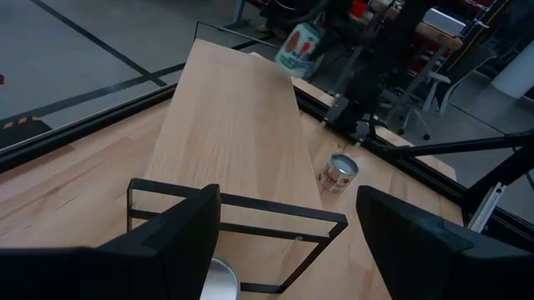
I'd like to know the vertical offset, gripper frame, from my fingers' line to the teal-sided can. (Unit: centimetres)
It's 5.0 cm up.
How far away from the viewer does the teal-sided can sit? (Unit: centimetres)
47.0 cm.
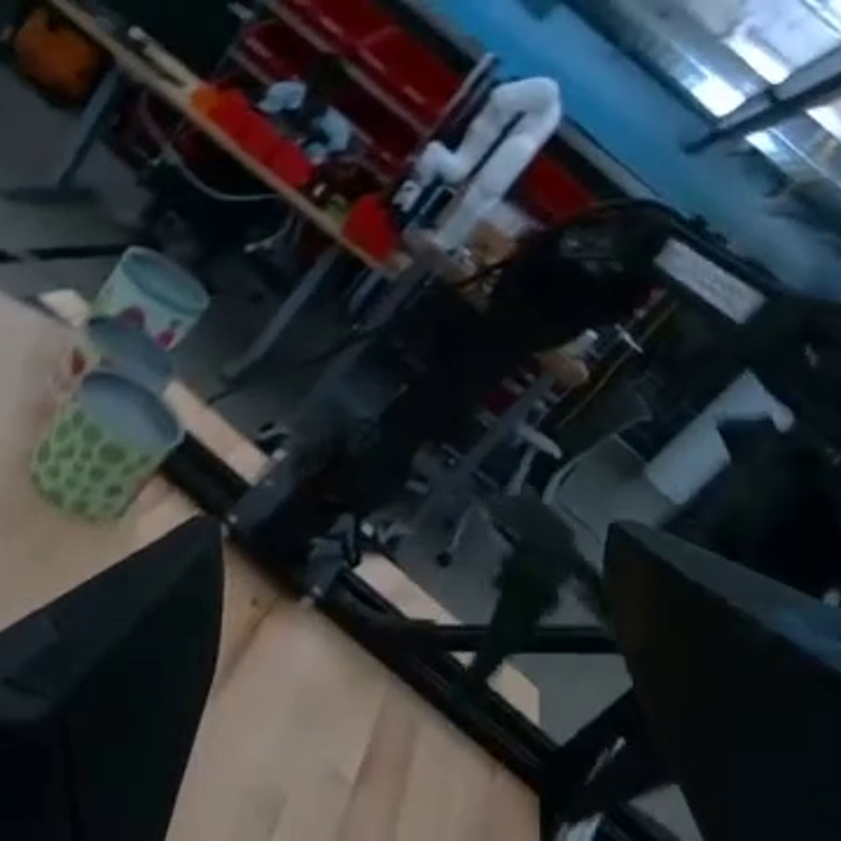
How far away from the viewer does the green-patterned can @ [110, 435] sit? (Unit: centimetres)
38.8 cm.
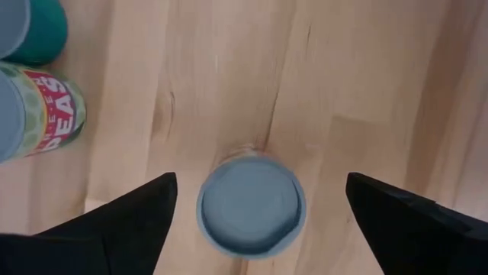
How far away from the viewer does the low grey-lidded can @ [252, 207] sit? (Unit: centimetres)
14.5 cm.
